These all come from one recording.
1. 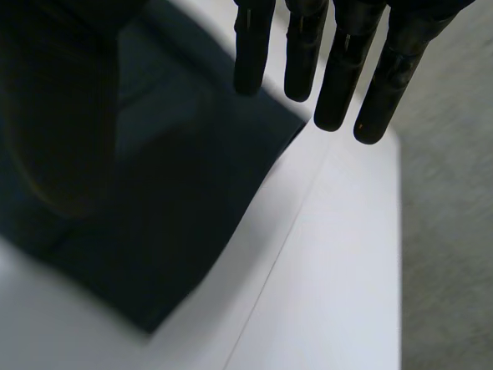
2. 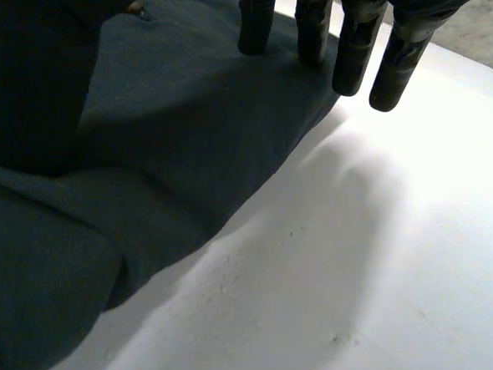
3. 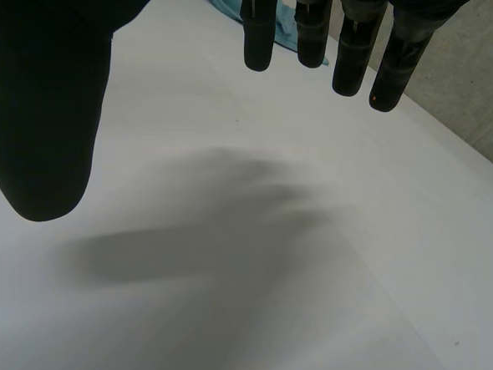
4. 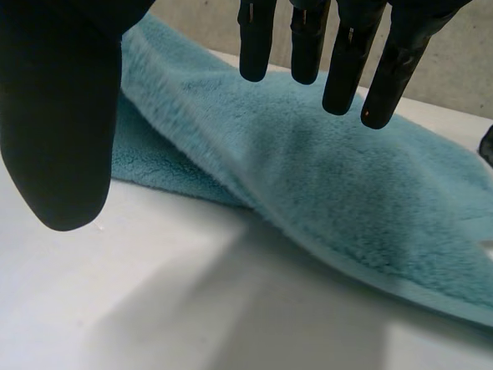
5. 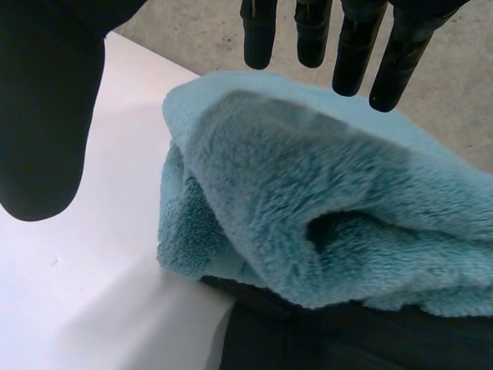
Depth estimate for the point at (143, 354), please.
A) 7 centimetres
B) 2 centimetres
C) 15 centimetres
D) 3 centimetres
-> C
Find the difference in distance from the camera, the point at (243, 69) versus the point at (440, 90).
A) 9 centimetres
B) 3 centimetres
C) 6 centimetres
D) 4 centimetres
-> A
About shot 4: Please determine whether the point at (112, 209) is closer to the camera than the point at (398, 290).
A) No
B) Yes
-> A
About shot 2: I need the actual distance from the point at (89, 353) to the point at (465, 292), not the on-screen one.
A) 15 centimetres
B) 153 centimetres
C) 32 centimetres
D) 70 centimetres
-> A
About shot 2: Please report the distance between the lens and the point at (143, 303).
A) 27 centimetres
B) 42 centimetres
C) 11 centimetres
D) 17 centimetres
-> C
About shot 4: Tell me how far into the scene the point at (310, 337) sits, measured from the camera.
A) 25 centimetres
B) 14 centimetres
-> B
